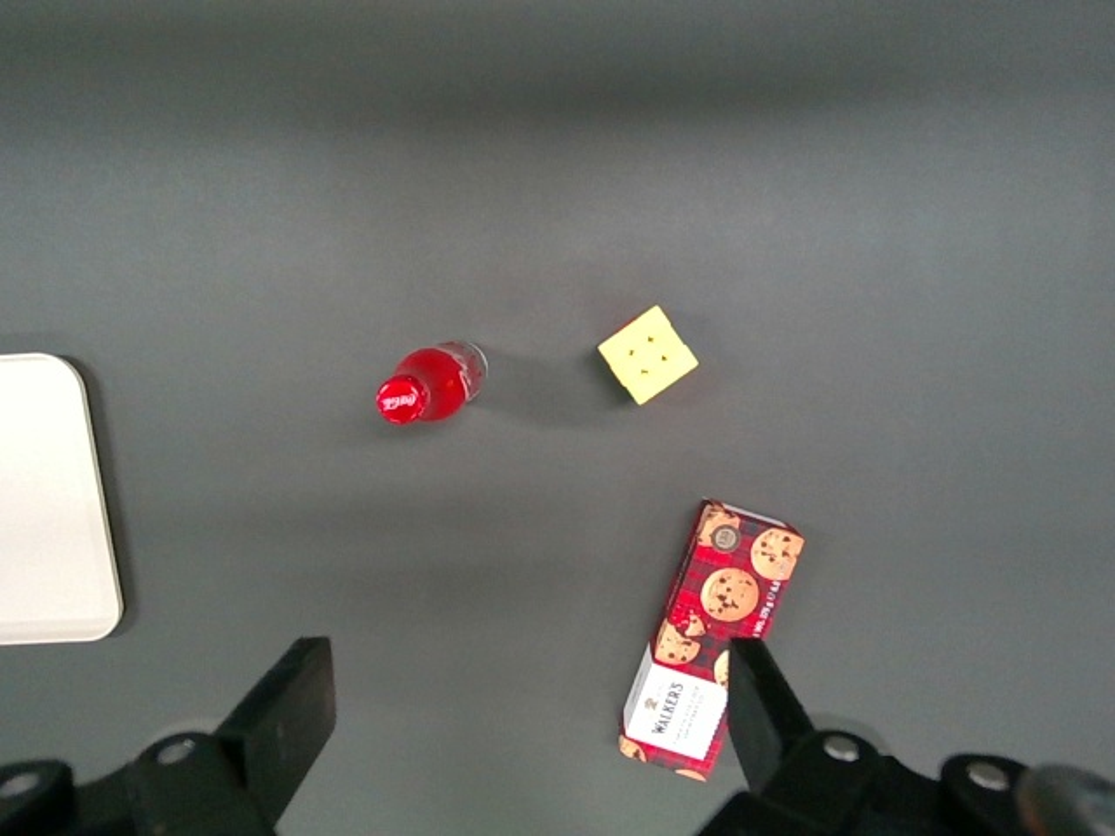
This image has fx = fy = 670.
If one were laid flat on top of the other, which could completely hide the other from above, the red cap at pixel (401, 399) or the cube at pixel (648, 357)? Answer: the cube
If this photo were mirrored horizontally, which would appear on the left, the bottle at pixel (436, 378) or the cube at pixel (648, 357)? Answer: the cube
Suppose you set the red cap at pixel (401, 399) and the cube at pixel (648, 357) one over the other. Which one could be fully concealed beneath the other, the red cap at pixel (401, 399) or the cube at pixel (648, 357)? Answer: the red cap
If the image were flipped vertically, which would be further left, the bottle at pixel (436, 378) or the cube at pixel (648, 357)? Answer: the bottle
